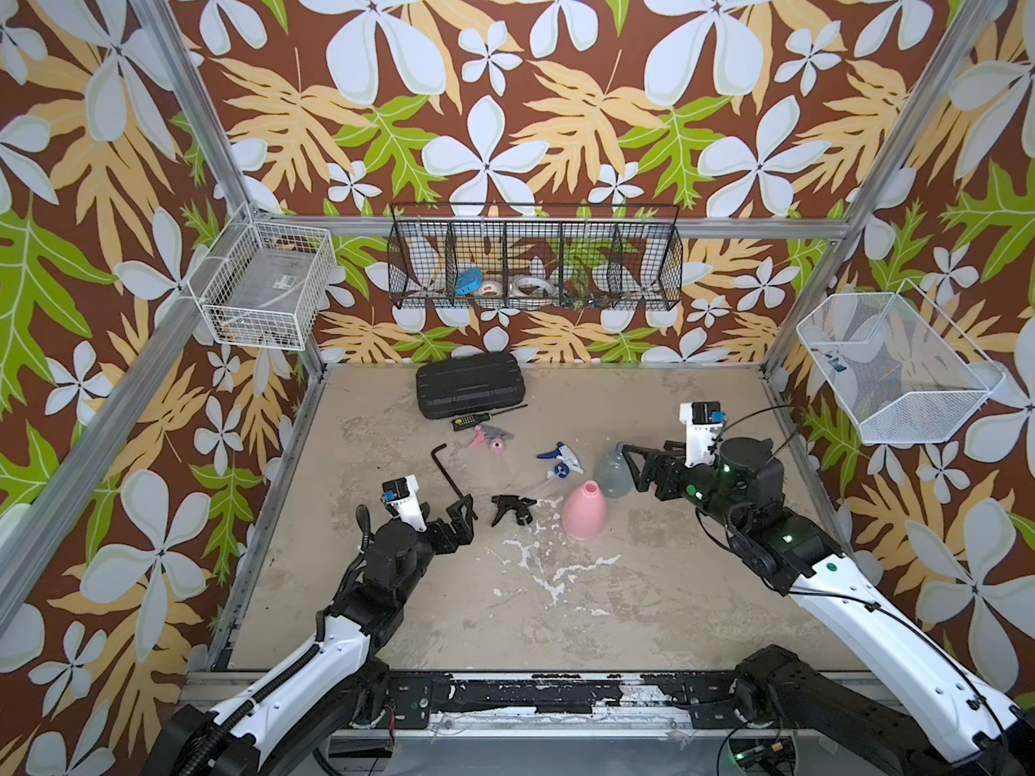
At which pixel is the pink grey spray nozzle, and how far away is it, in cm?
(497, 438), 106.8 cm
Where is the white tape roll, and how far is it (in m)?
(533, 285), 1.006 m
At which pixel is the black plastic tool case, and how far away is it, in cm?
(476, 383), 111.4 cm
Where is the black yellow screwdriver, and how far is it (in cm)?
(469, 421), 109.7 cm
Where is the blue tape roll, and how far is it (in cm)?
(469, 282), 96.9 cm
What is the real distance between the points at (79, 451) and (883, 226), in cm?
131.4
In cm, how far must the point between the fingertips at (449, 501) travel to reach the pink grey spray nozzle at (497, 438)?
25.7
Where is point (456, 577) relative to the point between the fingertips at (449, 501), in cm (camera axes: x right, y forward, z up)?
0.4, 6.3, -15.8
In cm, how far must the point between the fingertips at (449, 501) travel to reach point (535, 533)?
20.3
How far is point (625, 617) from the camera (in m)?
0.845
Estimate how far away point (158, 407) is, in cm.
72.3
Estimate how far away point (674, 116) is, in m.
0.813
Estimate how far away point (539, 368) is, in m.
1.241
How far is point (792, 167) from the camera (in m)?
0.884
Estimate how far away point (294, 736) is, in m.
0.531
